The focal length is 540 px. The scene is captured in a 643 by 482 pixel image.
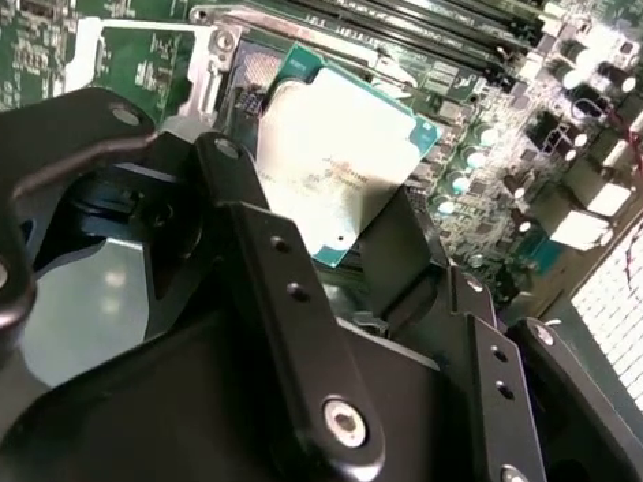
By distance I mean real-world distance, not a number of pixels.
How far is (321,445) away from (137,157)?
6.7cm

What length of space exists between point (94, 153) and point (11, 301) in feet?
0.13

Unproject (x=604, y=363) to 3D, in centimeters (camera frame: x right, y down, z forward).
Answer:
(12.9, 5.6, 25.4)

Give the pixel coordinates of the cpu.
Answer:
(335, 174)

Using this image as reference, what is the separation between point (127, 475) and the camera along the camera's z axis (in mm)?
55

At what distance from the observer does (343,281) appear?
1.030ft

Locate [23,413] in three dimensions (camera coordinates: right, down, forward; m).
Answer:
(-0.035, 0.020, 0.060)

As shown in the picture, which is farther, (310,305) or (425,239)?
(425,239)

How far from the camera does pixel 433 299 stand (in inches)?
5.13

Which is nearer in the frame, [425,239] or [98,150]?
[98,150]

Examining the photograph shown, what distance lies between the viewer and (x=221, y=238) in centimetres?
9.2

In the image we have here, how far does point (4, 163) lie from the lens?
0.253ft

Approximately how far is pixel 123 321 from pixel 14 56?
0.12 m

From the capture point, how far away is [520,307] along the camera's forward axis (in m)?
0.30

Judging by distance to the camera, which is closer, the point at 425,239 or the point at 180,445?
the point at 180,445

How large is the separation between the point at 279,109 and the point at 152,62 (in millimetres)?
121

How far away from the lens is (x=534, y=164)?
0.918ft

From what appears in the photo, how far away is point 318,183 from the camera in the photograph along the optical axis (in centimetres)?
15.5
